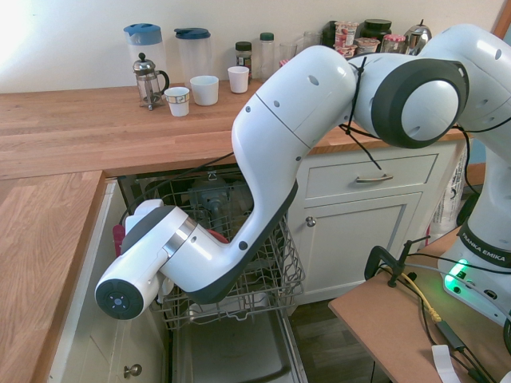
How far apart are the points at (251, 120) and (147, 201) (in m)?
0.36
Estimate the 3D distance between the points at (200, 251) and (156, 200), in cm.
22.0
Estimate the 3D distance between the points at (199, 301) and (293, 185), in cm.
23.5
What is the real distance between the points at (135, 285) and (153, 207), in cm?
20.6
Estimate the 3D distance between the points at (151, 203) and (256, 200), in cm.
29.1
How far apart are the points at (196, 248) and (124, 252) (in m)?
0.11
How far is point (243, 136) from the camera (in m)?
0.38
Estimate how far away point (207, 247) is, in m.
0.48
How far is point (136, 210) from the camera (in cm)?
60.1
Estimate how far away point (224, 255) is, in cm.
48.5
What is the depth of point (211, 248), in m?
0.48
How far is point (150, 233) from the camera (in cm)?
45.6
